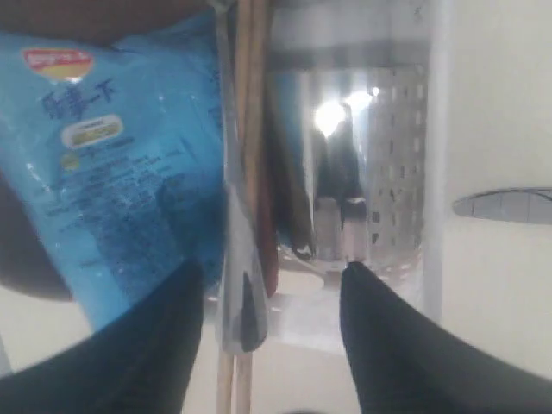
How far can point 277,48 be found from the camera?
0.738ft

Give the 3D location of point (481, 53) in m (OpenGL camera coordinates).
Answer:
(0.090, 0.059, -0.187)

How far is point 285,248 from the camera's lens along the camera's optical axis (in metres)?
0.181

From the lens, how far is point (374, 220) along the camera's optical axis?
16.0 cm

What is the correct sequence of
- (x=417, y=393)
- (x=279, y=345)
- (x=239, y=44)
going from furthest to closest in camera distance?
1. (x=279, y=345)
2. (x=239, y=44)
3. (x=417, y=393)

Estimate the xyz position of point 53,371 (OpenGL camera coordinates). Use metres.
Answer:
(-0.032, -0.027, -0.062)

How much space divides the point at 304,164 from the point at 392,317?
0.290 feet

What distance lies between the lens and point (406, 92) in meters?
0.154

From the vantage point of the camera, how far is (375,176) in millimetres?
158

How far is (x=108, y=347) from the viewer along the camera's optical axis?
7.2 cm

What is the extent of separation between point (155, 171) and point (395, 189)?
8.8 centimetres

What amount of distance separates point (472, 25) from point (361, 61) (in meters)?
0.049

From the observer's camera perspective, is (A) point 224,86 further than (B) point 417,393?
Yes

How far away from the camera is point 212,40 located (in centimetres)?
17.5

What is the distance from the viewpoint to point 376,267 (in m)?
0.166

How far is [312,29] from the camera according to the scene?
0.215 meters

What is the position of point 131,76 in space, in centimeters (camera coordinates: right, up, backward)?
(-5.0, 3.9, -15.0)

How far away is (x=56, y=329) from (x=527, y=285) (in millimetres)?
388

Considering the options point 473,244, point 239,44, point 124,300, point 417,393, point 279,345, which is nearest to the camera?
point 417,393

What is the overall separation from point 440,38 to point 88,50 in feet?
0.481

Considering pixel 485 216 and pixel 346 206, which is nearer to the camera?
pixel 346 206

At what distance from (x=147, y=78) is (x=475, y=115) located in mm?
143

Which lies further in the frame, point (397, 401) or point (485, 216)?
point (485, 216)
